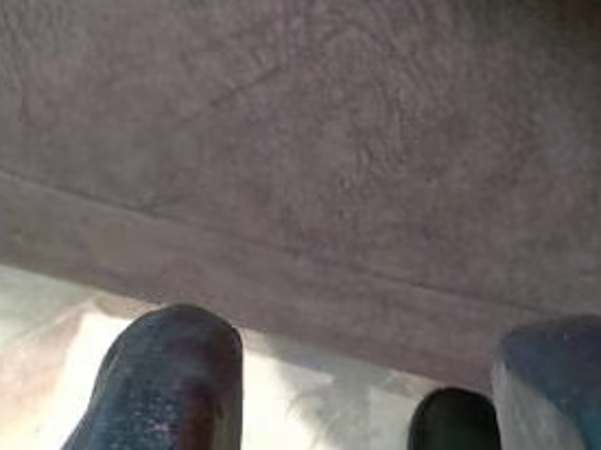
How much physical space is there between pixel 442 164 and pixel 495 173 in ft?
0.038

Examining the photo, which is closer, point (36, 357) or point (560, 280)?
point (560, 280)

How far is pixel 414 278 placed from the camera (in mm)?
213

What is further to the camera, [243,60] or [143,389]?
[243,60]

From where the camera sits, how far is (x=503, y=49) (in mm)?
191

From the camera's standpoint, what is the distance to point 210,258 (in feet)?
0.745

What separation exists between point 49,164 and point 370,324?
0.090 meters

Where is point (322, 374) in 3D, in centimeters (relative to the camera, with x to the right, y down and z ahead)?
(1.6, 10.7, 62.7)

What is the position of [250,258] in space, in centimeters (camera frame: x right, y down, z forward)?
(-1.3, 0.9, 22.3)

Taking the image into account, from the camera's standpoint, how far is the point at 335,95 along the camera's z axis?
0.647ft

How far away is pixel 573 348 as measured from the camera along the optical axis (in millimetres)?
84

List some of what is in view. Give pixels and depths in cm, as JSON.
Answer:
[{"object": "dark grey sofa", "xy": [149, 55], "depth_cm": 20.2}]

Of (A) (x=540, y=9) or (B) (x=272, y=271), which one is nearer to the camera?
(A) (x=540, y=9)

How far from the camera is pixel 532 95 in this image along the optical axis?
7.55 inches

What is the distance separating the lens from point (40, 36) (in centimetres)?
20.5

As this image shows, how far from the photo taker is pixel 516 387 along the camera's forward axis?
0.293 ft

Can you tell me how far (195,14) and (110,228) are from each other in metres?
0.062

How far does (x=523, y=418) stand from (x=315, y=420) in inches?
21.54
